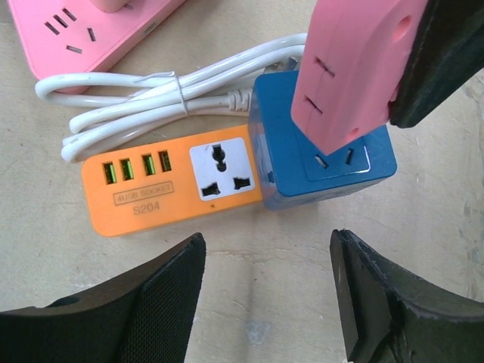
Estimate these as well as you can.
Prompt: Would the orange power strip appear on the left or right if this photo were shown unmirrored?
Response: Left.

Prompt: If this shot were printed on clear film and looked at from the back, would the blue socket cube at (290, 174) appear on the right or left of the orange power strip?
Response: Left.

